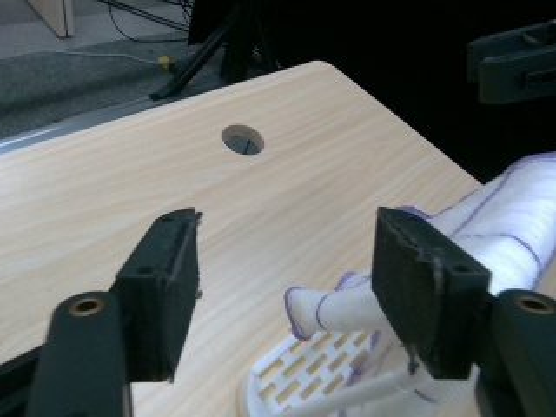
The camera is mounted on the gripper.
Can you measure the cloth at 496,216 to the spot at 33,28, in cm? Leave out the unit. 174.5
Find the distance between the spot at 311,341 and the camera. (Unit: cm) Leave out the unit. 29.1
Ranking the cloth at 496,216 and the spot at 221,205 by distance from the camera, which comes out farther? spot at 221,205
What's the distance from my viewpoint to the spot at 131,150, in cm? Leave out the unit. 36.3
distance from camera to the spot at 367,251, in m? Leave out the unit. 0.383
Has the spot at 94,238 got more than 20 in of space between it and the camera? no
